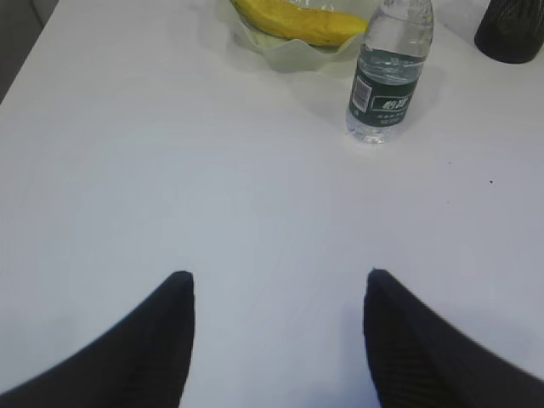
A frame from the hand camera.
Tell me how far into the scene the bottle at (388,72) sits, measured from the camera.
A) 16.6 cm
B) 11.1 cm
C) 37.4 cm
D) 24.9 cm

C

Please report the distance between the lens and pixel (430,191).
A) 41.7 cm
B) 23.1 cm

A

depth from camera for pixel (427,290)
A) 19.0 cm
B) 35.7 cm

B

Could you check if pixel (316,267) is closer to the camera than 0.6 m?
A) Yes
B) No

A

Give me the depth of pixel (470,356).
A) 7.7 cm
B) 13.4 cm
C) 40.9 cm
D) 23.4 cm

A

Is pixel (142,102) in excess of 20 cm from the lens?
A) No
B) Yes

B

